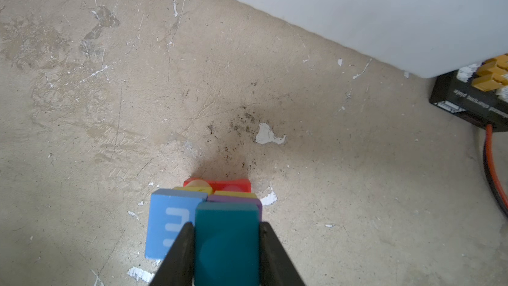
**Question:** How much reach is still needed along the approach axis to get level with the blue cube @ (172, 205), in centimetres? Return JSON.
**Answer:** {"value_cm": 1.4}

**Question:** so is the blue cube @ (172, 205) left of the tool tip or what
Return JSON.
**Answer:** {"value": true}

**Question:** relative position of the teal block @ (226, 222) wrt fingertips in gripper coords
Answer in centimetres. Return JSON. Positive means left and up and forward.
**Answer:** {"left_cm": -0.2, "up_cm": 1.0, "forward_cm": -0.2}

